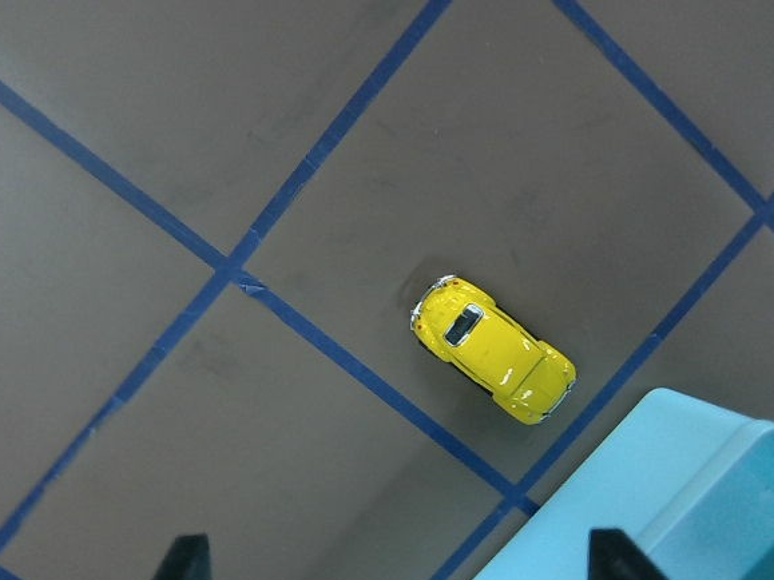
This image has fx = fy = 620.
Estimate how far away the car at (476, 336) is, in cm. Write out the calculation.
Physical size ≈ 10.3 cm
Edge pixels: (424, 295), (560, 402)
Size in the image = √((560 - 424)² + (402 - 295)²) = 173 px
Depth = focal length × physical size / size in the image = 620 × 10.3 / 173 = 36.9 cm
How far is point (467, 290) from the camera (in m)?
0.362
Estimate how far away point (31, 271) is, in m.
0.351
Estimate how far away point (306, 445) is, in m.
0.388
